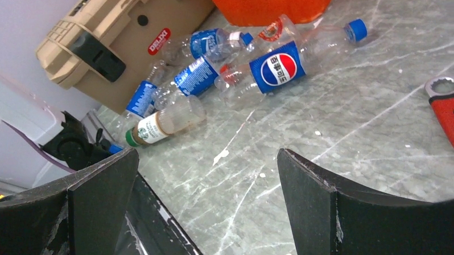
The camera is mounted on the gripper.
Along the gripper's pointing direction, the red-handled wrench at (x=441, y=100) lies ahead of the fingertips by 108 millimeters.
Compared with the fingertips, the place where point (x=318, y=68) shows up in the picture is higher.
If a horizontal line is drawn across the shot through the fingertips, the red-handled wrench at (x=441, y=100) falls above it.
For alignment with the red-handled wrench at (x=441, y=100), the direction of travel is right.
